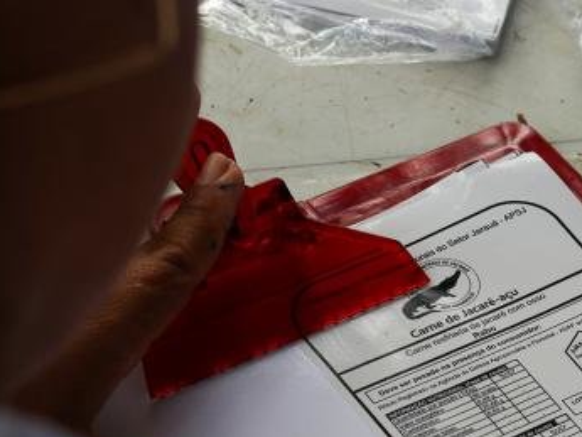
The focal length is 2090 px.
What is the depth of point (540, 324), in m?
0.802
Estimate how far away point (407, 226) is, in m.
0.824
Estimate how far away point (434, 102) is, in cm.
87.6
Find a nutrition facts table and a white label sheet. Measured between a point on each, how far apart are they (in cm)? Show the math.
Nutrition facts table: at (473, 414), depth ≈ 77.7 cm
White label sheet: at (532, 392), depth ≈ 78.5 cm
Offset in the image plane ≈ 2.4 cm
Depth offset = 78.5 - 77.7 = 0.8 cm
Straight-line distance = √(offset in the image plane² + depth offset²) = √(2.4² + 0.8²) = 2.5 cm
